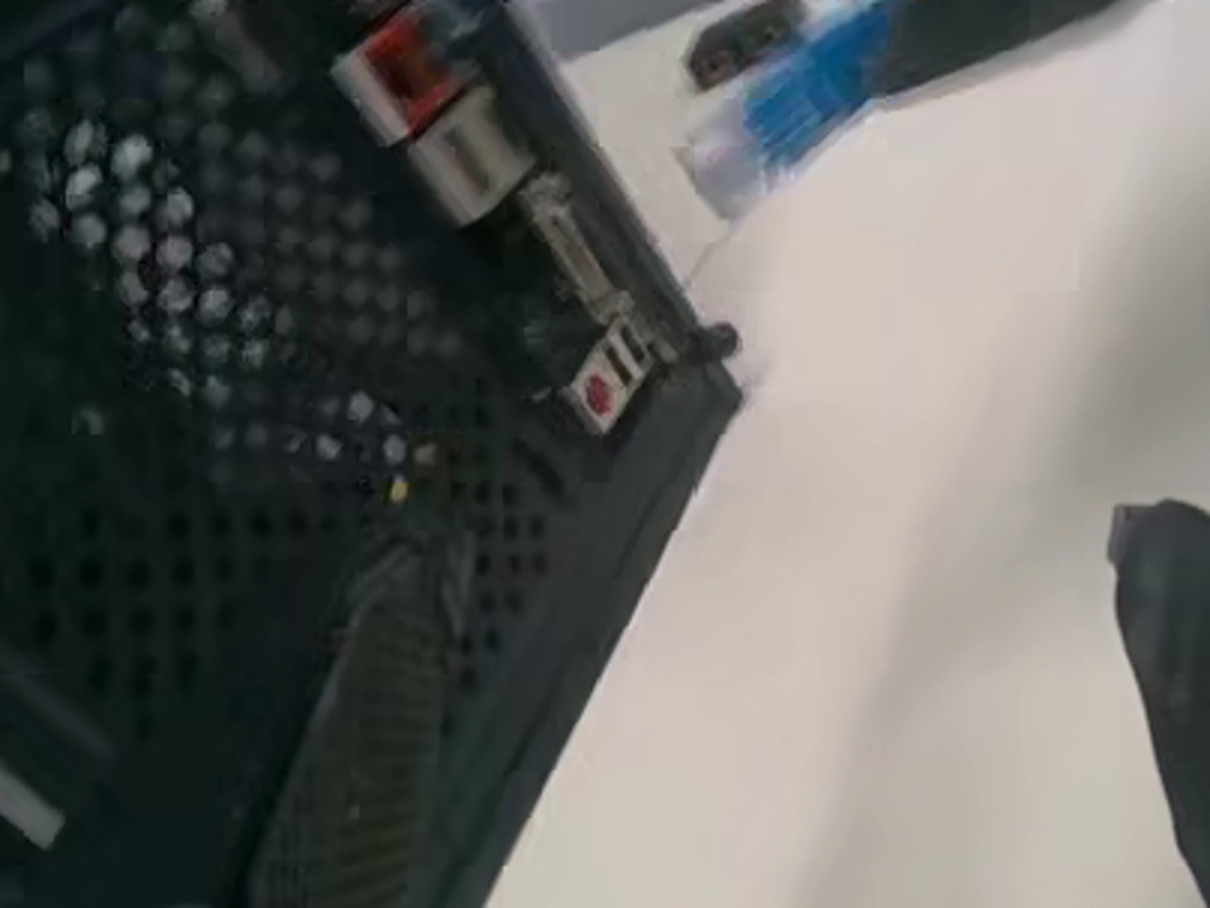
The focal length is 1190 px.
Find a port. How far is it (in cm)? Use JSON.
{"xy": [471, 163], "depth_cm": 25.5}
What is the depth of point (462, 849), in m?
0.22
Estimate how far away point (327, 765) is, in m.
0.07
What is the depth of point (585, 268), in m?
0.28
